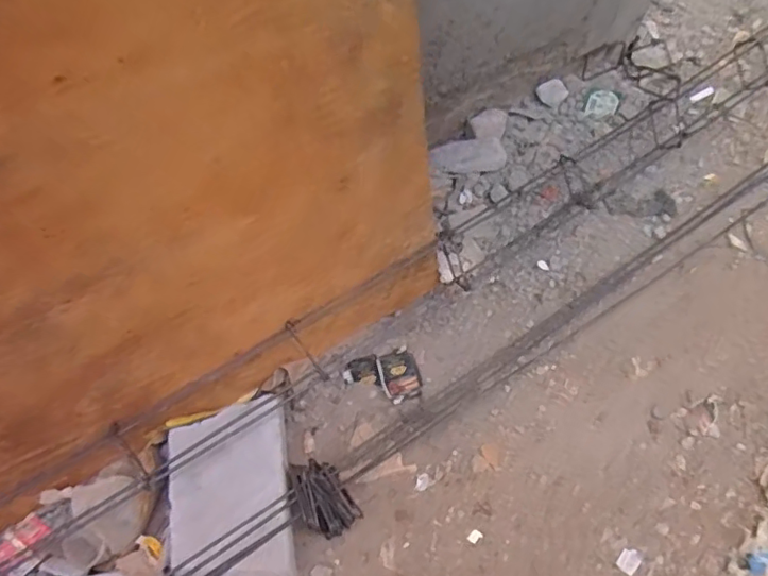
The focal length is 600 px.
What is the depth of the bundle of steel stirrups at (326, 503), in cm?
109.1
